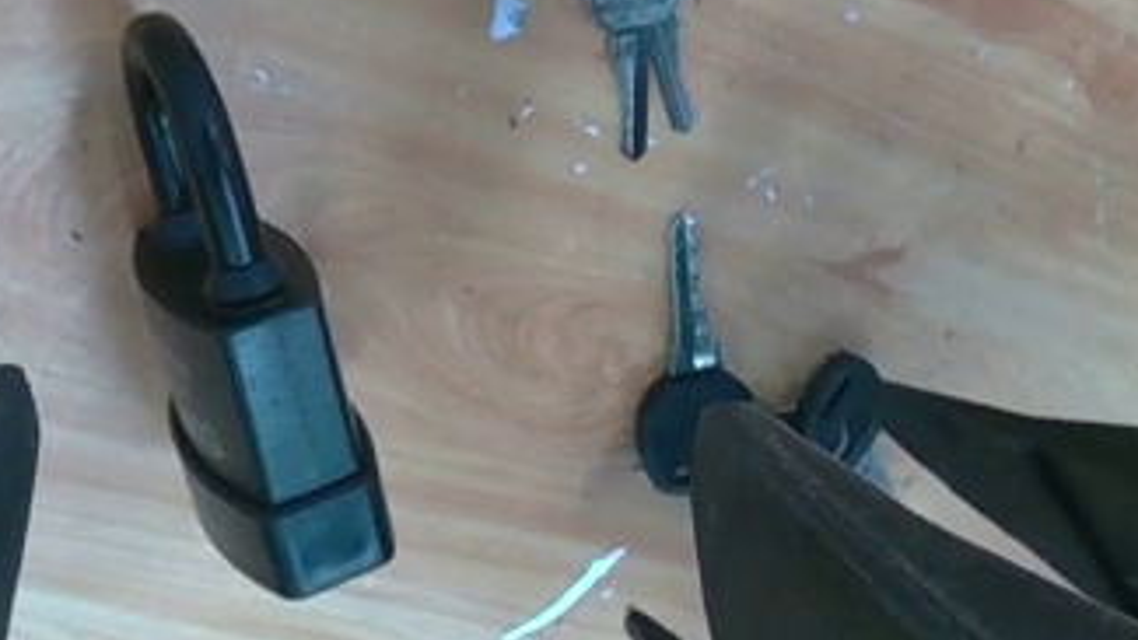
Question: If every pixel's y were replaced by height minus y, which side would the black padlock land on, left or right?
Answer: left

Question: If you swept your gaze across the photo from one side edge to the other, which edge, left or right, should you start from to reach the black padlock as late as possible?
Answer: right

